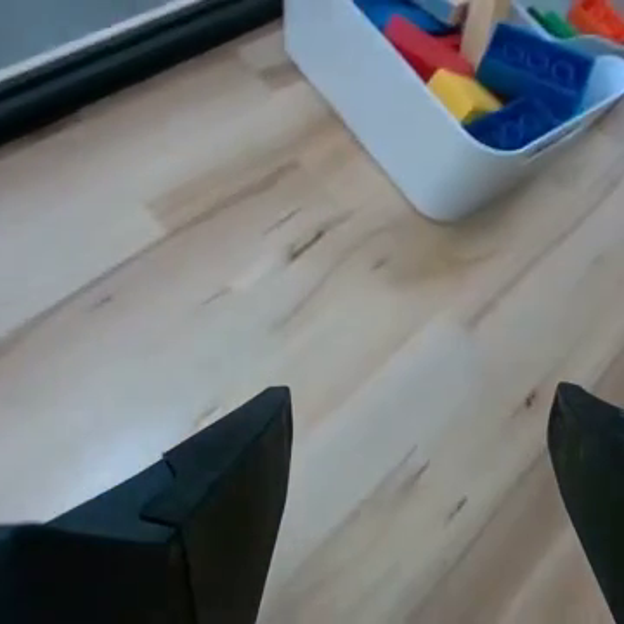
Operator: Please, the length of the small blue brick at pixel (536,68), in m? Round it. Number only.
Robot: 0.06
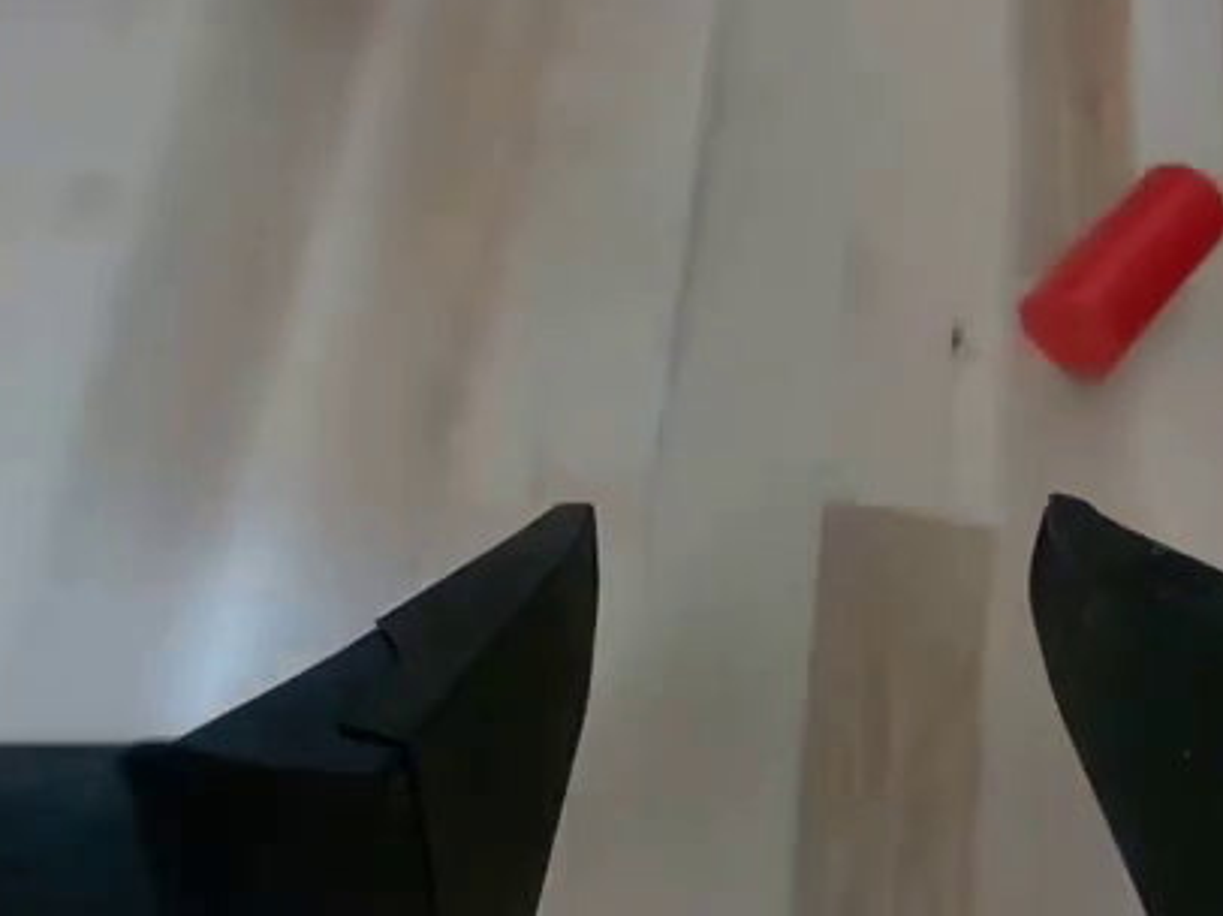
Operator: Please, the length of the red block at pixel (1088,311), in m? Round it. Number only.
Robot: 0.07
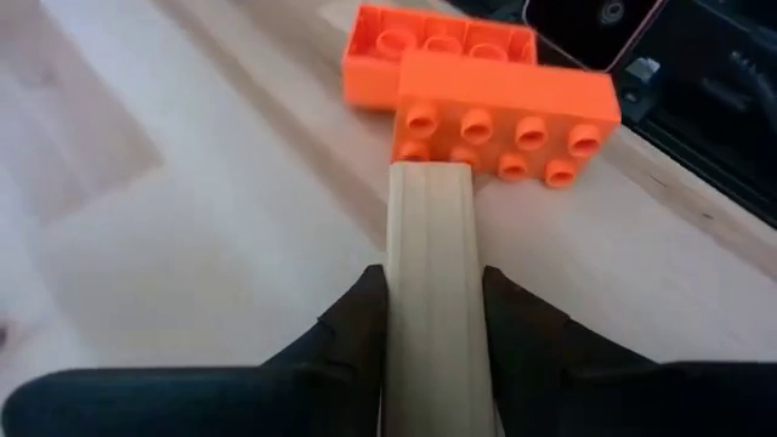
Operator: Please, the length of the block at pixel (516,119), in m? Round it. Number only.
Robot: 0.06
